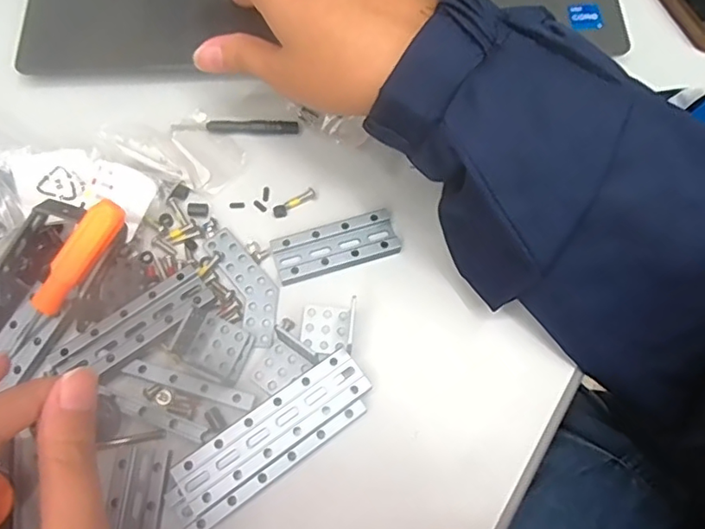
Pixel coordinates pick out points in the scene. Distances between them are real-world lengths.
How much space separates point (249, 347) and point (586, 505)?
0.884 feet

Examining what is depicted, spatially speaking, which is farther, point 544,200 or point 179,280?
point 179,280

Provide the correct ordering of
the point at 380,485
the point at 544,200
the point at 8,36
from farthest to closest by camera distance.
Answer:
the point at 8,36 → the point at 380,485 → the point at 544,200

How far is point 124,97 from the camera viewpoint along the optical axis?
0.32 m

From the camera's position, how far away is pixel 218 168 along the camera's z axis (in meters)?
0.30

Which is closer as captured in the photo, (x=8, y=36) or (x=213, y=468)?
(x=213, y=468)

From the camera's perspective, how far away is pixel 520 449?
0.864ft

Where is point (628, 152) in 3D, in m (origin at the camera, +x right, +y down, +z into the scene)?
(0.109, -0.044, 0.230)

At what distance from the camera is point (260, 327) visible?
0.898ft

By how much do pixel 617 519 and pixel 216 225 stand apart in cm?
32.6

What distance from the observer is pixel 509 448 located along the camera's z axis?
0.863 ft

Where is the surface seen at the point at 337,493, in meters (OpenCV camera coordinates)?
(-0.007, 0.102, 0.247)

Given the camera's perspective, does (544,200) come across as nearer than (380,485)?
Yes

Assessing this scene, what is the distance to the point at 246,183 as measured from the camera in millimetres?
302

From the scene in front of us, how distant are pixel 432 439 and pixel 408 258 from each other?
3.54 inches

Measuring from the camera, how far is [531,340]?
0.28 meters

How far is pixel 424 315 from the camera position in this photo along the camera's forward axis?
0.28 meters

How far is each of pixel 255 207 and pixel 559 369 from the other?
6.83 inches

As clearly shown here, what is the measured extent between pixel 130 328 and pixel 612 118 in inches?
9.10

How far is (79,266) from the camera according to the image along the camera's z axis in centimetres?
24.6

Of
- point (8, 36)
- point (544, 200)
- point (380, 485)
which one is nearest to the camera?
point (544, 200)

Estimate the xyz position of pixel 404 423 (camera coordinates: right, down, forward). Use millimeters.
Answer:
(24, 74, 262)

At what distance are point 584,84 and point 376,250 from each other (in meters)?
0.12
